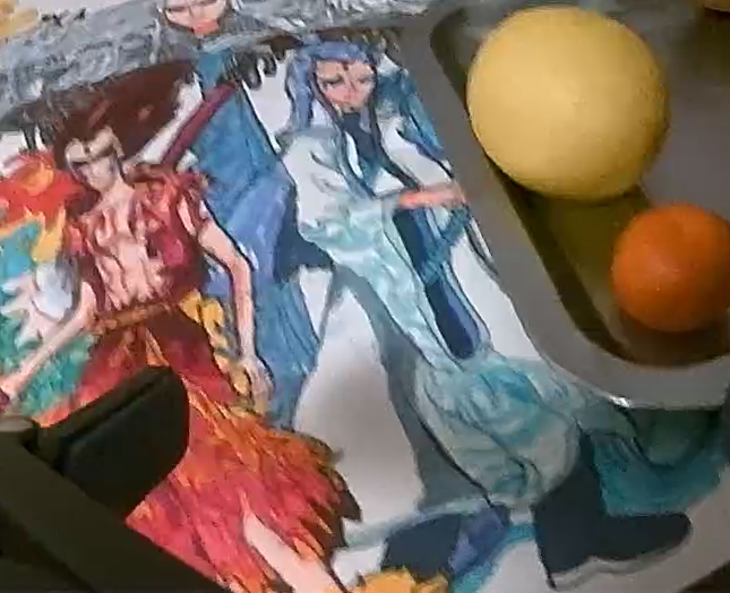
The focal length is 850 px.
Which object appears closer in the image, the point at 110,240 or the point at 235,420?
the point at 235,420

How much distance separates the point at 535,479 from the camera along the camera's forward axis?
7.42 inches

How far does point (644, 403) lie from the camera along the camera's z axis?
0.180m

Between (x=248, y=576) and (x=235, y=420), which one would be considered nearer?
(x=248, y=576)

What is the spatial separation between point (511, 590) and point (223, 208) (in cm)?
15.3

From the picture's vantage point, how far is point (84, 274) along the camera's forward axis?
10.10 inches

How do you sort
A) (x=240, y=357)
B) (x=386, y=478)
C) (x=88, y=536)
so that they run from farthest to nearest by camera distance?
(x=240, y=357), (x=386, y=478), (x=88, y=536)

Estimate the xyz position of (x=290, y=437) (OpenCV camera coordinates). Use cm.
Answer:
(-1.9, 3.6, 21.3)

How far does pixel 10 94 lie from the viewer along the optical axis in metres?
0.313

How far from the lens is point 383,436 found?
0.682 ft

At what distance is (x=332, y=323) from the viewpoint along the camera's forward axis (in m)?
0.235

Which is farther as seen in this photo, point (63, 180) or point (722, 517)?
point (63, 180)

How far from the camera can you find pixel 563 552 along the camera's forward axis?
174 millimetres

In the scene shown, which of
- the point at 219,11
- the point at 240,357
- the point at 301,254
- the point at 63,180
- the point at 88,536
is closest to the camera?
the point at 88,536

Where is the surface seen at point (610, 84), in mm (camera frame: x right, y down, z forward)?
(65, -56, 211)

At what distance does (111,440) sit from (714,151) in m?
0.210

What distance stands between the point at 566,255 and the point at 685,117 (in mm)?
77

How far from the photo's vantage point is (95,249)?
0.858 ft

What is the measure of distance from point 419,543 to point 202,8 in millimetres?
266

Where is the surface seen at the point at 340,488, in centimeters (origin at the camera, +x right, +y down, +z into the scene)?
(-0.7, 4.7, 20.0)

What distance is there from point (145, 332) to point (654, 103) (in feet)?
0.524

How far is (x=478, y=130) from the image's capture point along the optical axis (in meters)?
0.233
